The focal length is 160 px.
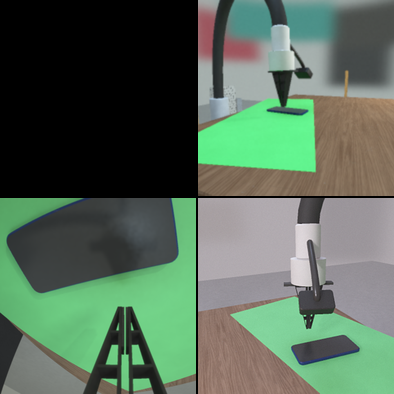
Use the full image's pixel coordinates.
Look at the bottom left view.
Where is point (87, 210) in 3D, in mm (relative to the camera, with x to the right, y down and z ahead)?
(-9, -65, 113)

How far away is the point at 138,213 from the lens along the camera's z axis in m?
0.110

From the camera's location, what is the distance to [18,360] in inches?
91.03

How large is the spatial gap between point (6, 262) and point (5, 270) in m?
0.011

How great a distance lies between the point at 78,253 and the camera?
0.138 meters

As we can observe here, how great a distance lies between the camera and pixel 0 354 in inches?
49.78

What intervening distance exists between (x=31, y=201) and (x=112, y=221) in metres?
0.074

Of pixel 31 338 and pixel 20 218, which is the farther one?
pixel 31 338

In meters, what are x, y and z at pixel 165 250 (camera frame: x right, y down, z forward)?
(0.055, -0.039, 0.125)

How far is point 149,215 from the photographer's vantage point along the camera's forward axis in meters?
0.109

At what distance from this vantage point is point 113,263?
5.52 inches

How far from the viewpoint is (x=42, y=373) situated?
8.184ft

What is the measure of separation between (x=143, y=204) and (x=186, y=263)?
72 mm

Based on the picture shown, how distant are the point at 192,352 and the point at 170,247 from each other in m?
0.202

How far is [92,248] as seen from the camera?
0.438 feet
